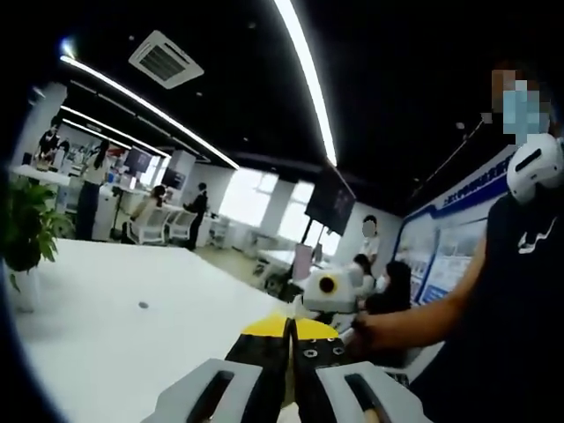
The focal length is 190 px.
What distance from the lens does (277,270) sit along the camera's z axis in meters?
2.332

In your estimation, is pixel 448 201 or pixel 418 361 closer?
pixel 418 361

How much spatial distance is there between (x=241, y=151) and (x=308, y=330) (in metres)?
4.735

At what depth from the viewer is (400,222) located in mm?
3906

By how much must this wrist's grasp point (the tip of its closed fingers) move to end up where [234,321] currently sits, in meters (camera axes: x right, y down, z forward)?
(-0.213, 0.304, 0.502)

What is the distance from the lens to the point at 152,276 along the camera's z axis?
636mm

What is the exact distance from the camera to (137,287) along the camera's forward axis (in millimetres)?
490

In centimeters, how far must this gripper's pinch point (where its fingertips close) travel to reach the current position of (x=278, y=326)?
3.8

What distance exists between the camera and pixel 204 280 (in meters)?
0.861

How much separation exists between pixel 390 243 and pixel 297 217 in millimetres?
2350

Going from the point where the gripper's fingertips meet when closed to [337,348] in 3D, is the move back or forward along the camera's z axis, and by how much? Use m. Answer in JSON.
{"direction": "back", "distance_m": 0.057}

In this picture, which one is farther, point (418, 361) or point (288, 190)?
point (288, 190)

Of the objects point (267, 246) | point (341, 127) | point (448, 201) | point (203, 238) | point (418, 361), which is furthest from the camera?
point (267, 246)

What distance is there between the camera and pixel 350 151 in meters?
2.884

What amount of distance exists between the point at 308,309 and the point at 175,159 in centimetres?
621.5

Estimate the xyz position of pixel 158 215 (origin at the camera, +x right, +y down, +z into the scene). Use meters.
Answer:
(-1.817, -0.178, 2.067)

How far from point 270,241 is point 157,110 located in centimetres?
395.5

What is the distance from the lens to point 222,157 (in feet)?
14.458

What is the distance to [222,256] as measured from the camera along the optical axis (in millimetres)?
3728

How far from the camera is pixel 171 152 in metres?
4.821

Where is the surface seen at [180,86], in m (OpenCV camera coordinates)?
(-1.827, -2.330, 1.967)

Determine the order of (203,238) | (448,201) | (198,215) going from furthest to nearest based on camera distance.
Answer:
(203,238)
(198,215)
(448,201)

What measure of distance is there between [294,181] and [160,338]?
15.550 ft

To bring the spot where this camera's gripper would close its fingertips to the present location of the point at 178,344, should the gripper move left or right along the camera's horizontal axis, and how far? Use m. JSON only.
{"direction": "left", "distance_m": 0.309}

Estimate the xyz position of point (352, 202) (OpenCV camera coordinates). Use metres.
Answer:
(0.492, -0.209, 1.424)

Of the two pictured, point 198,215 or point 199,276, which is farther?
point 198,215

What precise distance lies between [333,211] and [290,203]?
3548mm
